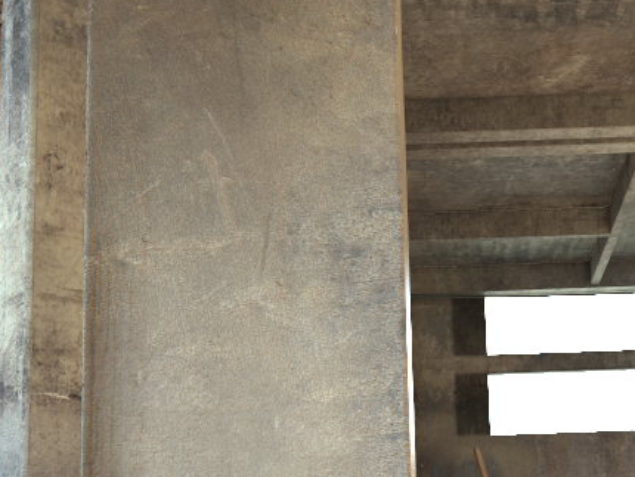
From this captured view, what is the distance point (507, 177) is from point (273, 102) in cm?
1885

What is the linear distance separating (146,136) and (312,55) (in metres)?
0.65

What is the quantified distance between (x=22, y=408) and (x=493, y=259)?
75.6 ft

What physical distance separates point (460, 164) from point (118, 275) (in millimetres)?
18311

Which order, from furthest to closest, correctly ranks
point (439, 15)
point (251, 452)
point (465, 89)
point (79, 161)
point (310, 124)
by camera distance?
point (465, 89) → point (439, 15) → point (79, 161) → point (310, 124) → point (251, 452)

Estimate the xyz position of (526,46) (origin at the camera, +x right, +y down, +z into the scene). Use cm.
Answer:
(289, -264, 1814)

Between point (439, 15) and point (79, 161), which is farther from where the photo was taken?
point (439, 15)

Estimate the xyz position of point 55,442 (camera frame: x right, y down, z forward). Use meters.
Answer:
(-1.11, 0.87, 5.60)

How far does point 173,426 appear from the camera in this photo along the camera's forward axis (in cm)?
437

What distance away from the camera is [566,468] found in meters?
27.3

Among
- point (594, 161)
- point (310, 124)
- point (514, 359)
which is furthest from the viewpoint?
point (514, 359)

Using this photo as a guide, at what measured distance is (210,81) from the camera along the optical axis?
15.5 feet

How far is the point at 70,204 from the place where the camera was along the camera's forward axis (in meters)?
5.95

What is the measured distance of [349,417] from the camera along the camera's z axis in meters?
4.32

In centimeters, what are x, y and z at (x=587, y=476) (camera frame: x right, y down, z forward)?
(578, 509, 2720)

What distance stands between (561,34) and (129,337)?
560 inches

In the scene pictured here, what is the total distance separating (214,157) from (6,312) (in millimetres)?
1665

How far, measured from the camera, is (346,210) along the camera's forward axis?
453 cm

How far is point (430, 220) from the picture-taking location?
25.0 metres

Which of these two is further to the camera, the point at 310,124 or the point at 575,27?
the point at 575,27

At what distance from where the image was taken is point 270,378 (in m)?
4.38

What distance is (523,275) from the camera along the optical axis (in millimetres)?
28320

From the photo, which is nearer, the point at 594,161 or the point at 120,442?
the point at 120,442
